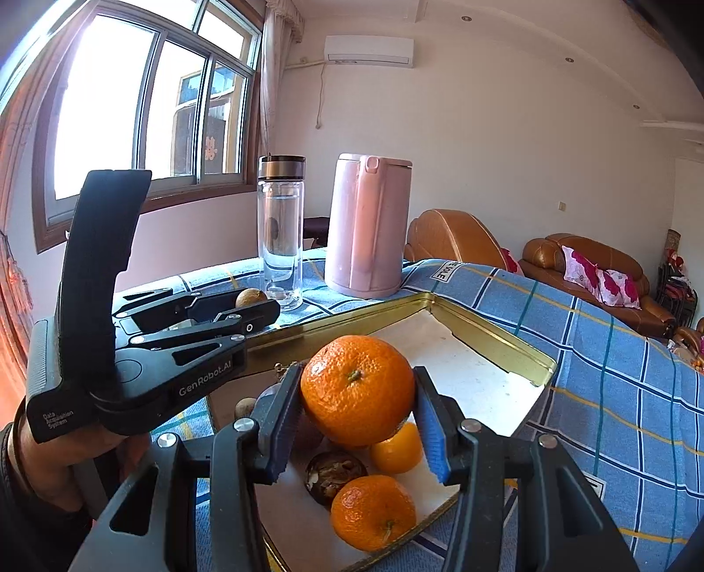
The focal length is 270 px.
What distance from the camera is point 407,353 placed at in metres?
0.292

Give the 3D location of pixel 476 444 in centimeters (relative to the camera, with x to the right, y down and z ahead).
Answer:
(3.4, 3.9, 6.2)

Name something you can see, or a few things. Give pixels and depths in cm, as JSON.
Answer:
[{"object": "tray", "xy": [484, 339], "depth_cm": 28.7}, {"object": "dark brown fruit", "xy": [337, 475], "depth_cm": 13.7}, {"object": "large orange", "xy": [359, 390], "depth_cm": 9.2}]

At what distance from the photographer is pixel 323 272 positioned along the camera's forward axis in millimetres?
511

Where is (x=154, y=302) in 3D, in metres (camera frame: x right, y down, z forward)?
(-0.135, 0.000, 0.146)

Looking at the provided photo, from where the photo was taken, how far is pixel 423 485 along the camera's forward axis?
0.153 meters

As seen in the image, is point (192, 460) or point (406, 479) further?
point (406, 479)

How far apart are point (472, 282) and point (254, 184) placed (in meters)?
2.110

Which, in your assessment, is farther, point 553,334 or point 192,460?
point 553,334

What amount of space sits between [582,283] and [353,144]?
2.352 meters

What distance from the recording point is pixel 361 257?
0.360 metres

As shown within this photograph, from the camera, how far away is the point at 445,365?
0.278m

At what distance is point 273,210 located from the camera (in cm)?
33.0

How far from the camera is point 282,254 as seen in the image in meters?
0.355

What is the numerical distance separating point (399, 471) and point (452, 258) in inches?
47.80

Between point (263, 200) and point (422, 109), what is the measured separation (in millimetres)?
2378

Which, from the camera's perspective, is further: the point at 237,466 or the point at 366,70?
the point at 366,70

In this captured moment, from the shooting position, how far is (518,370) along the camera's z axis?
25.1 cm
